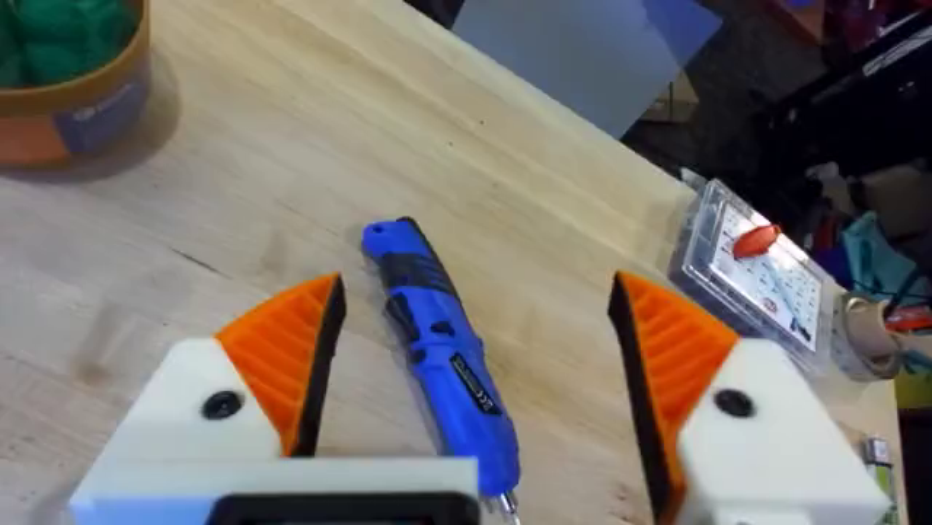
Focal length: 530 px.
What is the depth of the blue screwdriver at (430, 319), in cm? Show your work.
Physical size ≈ 20.2 cm
Endpoints: (392, 221), (498, 494)
Apparent size = √((498 - 392)² + (494 - 221)²) = 293 px
Depth = focal length × physical size / apparent size = 530 × 20.2 / 293 = 36.5 cm
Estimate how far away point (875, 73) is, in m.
2.096
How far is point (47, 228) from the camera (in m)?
0.321
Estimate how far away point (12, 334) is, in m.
0.296
